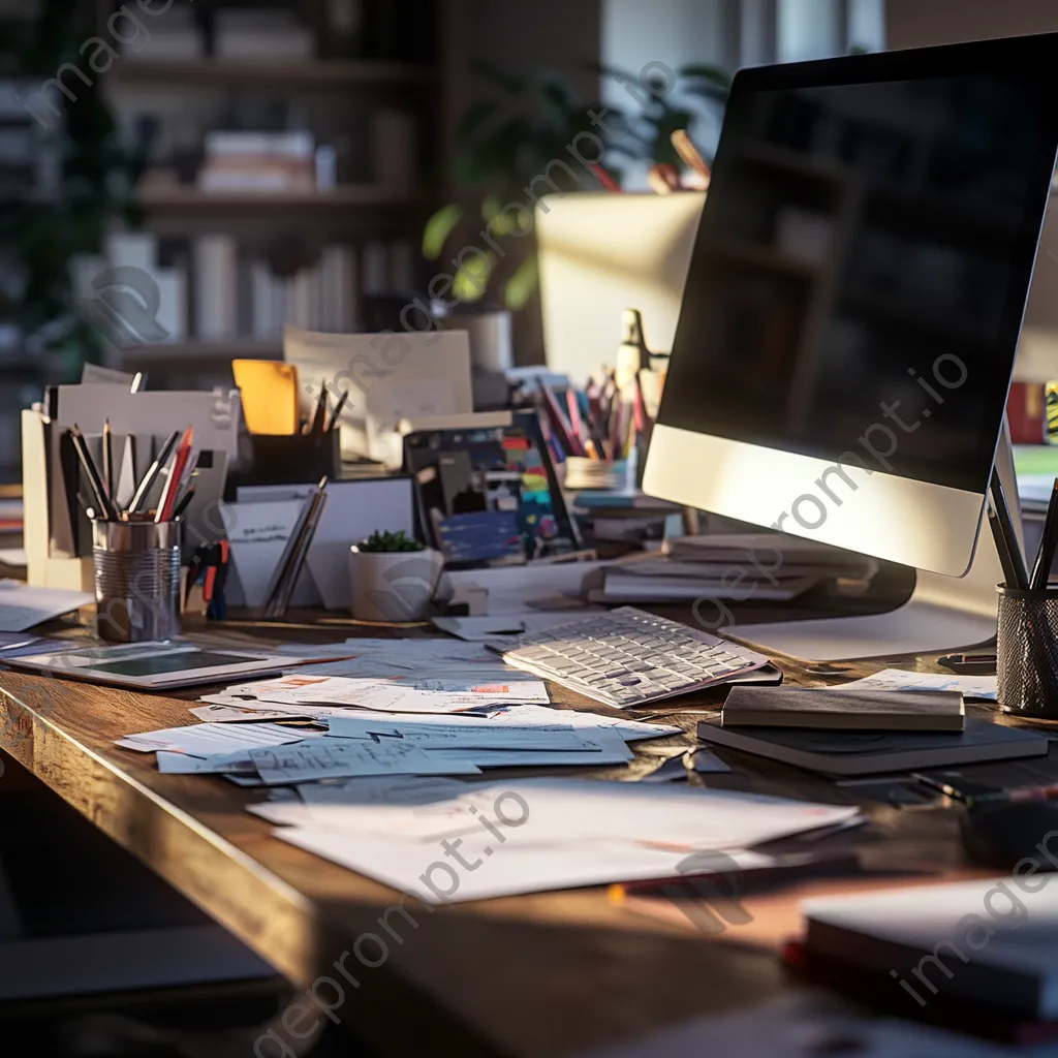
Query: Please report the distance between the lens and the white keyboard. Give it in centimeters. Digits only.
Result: 173
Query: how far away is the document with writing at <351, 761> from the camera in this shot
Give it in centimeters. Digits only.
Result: 144
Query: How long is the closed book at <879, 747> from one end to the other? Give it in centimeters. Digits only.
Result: 21
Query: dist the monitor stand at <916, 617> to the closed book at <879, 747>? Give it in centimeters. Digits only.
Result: 47
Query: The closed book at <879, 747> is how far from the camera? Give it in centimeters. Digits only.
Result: 144
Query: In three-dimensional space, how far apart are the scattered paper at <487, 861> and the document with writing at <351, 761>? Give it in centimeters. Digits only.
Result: 20
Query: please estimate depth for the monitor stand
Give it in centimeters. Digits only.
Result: 190
